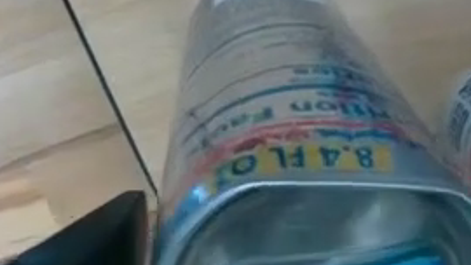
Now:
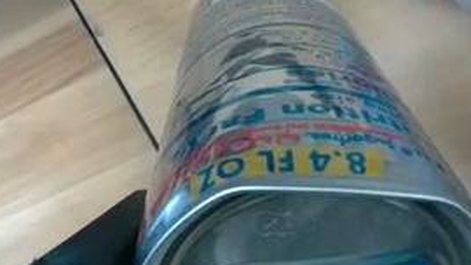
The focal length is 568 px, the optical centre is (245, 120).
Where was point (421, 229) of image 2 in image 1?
moved
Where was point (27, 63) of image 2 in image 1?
out of view
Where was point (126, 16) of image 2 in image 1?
out of view
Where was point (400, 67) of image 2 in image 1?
out of view
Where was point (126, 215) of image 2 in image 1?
on the gripper
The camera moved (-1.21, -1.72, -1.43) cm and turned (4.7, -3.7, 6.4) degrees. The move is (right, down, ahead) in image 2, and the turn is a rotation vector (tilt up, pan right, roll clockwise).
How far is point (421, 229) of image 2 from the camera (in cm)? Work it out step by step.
Same point in image 1: it moved, so can't triangulate
Depth by eye ≈ 7.9 cm
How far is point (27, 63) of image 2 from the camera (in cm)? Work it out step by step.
Same point in image 1: out of view, so can't triangulate
Depth by eye ≈ 24.7 cm
